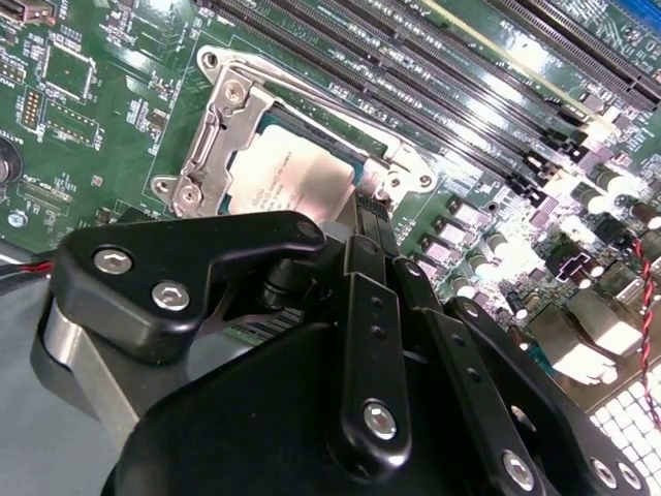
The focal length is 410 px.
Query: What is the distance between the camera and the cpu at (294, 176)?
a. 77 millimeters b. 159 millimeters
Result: b
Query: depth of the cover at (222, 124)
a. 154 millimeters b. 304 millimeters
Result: a
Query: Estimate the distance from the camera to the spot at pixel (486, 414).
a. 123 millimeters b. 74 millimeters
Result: b
